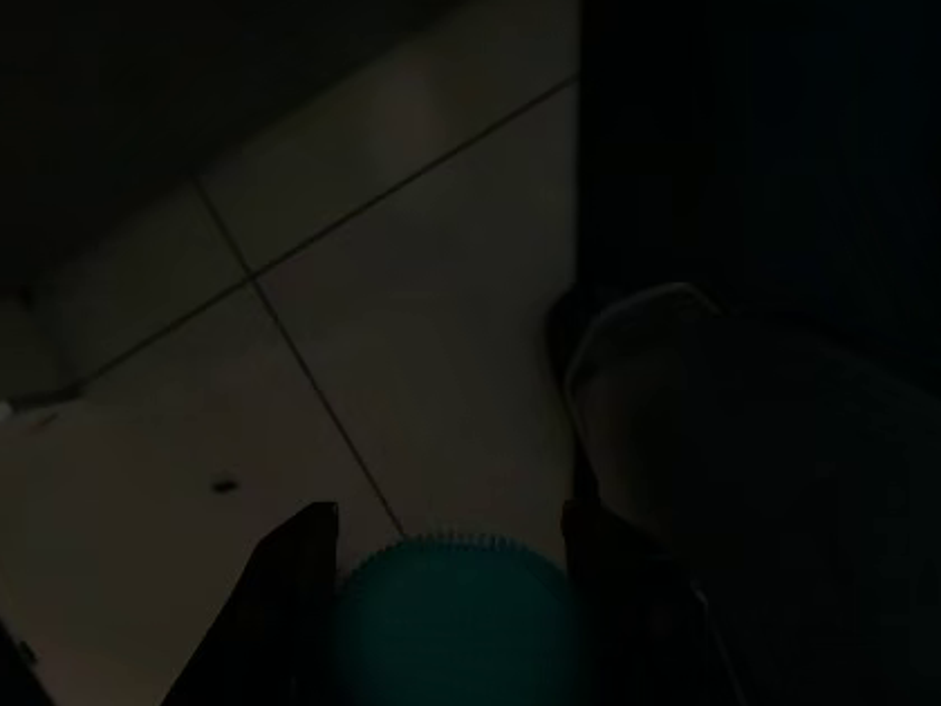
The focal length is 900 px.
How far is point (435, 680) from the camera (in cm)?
8.3
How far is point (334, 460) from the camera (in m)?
0.623
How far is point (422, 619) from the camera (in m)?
0.086
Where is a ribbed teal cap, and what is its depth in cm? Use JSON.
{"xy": [458, 633], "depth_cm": 8.5}
